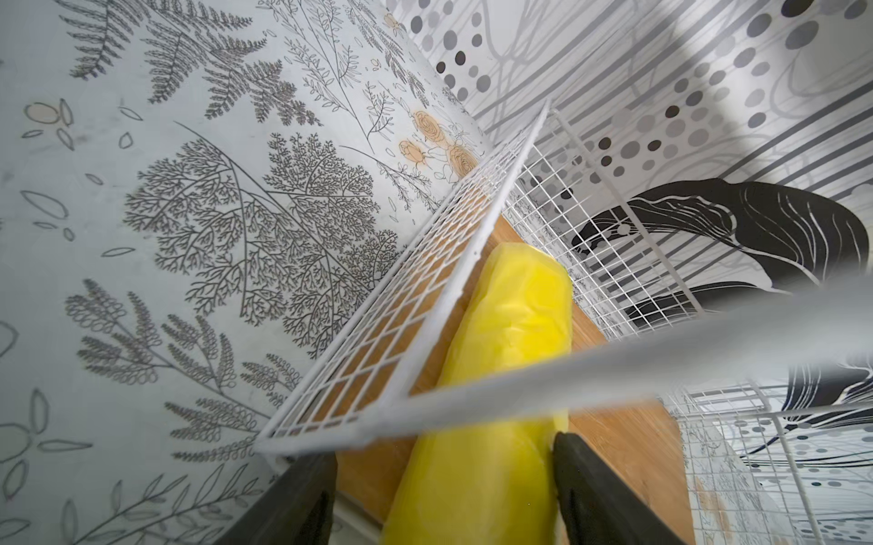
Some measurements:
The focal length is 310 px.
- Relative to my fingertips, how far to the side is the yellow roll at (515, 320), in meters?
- 0.028 m right
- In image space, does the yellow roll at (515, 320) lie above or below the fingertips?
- above
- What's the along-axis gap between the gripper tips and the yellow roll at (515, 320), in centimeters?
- about 3.6 cm
